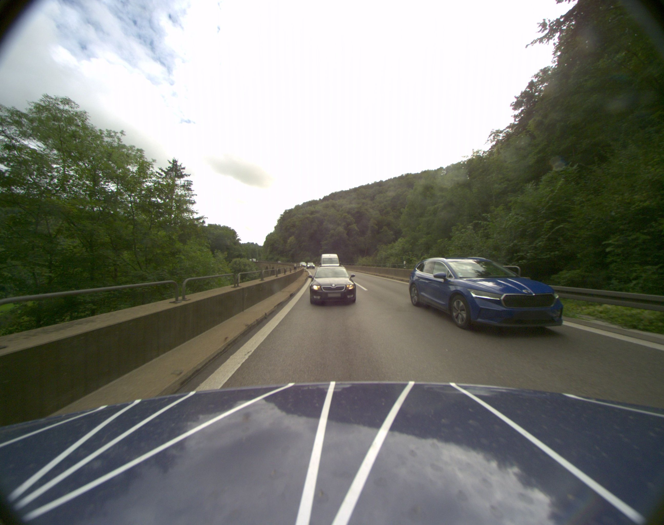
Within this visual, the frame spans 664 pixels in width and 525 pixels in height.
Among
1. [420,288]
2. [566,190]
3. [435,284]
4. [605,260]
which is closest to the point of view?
[435,284]

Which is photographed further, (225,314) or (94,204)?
(94,204)

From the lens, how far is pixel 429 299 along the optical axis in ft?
21.7

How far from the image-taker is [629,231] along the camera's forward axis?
7.84 metres

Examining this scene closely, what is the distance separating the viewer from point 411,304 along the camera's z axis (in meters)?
8.99

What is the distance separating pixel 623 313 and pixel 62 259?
65.0 feet

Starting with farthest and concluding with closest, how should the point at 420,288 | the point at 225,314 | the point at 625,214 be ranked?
the point at 625,214, the point at 420,288, the point at 225,314

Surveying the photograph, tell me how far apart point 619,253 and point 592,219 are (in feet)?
5.19

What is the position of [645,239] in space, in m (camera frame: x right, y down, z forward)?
(10.14, -0.85, 7.58)

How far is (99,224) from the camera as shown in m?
10.8

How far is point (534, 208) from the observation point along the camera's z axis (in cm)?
1139

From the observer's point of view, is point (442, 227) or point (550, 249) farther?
point (442, 227)

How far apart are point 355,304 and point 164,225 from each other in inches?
506

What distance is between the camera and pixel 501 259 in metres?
12.5

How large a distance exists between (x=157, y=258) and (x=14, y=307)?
20.2ft

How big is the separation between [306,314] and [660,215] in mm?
11598

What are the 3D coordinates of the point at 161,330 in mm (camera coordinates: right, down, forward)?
(-2640, 992, 3573)

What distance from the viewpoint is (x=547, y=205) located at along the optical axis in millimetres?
11610

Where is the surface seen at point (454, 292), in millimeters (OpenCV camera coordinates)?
(3260, 733, 6283)

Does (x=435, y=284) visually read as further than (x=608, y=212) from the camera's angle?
No

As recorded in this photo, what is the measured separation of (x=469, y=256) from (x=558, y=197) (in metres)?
4.78

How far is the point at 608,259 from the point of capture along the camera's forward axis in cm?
855

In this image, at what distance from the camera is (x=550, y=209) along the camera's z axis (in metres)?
11.5
